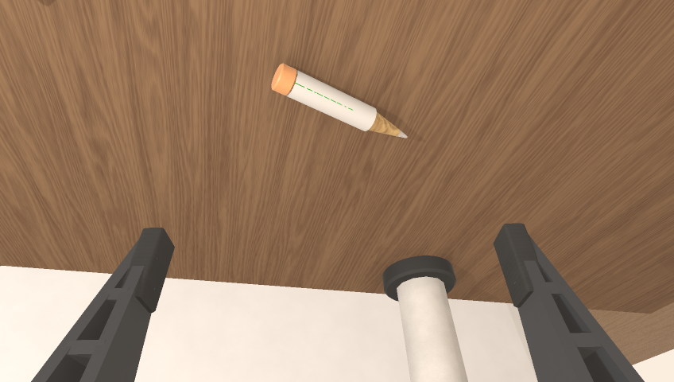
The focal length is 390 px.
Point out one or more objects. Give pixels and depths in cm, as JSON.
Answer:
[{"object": "marker", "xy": [331, 101], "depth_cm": 26.6}]

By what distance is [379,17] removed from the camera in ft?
0.79

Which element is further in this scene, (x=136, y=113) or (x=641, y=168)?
(x=641, y=168)

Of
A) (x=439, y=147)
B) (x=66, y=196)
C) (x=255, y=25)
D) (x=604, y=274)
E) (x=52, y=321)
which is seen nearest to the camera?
(x=255, y=25)

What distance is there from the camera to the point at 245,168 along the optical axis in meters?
0.34

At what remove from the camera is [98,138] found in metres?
0.30

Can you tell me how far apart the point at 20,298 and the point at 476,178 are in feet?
2.16

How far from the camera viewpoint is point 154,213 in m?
0.38

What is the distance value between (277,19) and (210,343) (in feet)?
1.71

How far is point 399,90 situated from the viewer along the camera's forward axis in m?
0.28

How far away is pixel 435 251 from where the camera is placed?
0.46 metres

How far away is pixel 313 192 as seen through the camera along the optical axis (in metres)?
0.36

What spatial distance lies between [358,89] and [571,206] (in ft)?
0.90

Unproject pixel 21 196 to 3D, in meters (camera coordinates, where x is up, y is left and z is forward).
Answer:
(-0.005, 0.284, 0.349)

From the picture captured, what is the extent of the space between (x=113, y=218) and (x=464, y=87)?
0.34 m

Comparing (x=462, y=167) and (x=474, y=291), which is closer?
(x=462, y=167)

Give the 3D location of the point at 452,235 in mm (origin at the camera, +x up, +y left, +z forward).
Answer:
(-50, -129, 433)

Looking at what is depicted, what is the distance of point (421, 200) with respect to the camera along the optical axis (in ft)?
1.25
